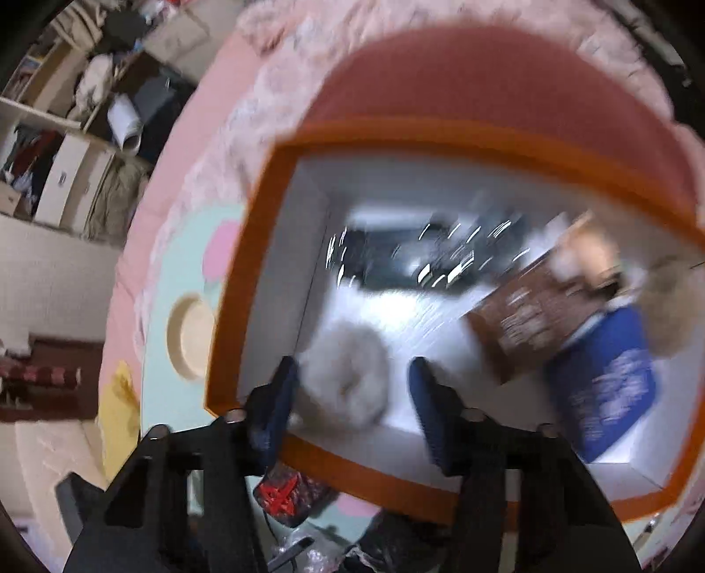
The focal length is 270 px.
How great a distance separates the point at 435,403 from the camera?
0.292 feet

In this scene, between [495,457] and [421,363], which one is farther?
[421,363]

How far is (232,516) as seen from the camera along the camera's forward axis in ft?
0.139

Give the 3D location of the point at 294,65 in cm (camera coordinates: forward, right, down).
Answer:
(35.6, -10.0, -42.1)

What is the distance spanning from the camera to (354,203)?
5.48 inches

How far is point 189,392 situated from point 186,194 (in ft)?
0.954

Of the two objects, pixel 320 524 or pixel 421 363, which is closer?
pixel 421 363

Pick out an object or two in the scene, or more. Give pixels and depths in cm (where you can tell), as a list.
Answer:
- blue packet (608,379)
- box (441,132): 7.8 cm
- beige fluffy ball (348,379)
- brown card (529,318)

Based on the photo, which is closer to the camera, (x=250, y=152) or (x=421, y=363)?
(x=421, y=363)

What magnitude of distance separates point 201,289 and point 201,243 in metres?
0.043

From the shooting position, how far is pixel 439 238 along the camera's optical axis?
0.119 meters

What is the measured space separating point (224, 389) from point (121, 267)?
0.836 metres

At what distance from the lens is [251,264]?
109 millimetres

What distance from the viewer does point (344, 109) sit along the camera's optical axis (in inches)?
5.24

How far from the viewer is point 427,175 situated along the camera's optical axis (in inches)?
3.95

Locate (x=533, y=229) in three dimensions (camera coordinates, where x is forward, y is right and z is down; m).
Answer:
(0.098, 0.082, -0.030)

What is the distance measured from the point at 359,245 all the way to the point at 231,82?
0.769 meters

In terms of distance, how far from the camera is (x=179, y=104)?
92.1 centimetres
